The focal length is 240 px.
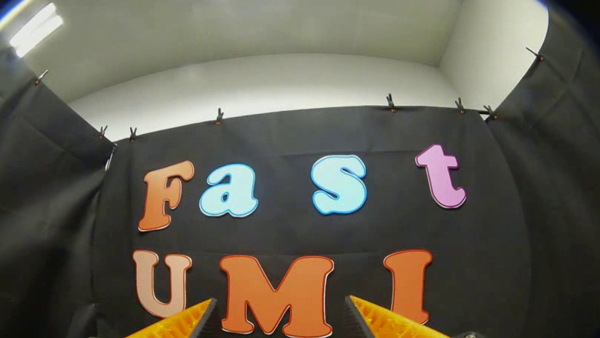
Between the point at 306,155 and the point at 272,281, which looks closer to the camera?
the point at 272,281

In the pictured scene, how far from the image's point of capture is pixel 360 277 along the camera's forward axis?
0.62m

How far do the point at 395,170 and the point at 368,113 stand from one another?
1.124ft

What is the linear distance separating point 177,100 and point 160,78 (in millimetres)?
666

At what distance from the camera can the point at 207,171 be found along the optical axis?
3.068ft

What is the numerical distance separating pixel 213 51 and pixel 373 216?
2.45 metres

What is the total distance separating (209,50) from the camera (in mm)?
2164

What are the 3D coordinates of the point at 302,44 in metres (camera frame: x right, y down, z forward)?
(0.053, -1.515, 2.254)

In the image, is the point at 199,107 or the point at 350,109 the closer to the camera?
the point at 350,109

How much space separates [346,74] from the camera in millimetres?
2185

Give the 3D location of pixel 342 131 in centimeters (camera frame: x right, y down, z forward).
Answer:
(17.1, -17.6, 96.7)

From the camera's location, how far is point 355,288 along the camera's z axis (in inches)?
23.78

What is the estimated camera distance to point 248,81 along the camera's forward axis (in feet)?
6.92

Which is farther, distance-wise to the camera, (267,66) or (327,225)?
(267,66)

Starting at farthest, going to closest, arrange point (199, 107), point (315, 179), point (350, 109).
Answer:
1. point (199, 107)
2. point (350, 109)
3. point (315, 179)

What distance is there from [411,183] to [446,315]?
51.9 centimetres

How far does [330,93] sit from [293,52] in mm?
834

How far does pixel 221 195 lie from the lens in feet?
2.79

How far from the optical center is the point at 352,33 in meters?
2.12

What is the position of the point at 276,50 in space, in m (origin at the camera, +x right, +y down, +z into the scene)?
(-0.220, -1.460, 2.318)

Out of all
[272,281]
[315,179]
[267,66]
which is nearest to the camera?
[272,281]

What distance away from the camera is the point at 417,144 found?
88.8 centimetres

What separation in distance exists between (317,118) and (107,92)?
2.94 metres
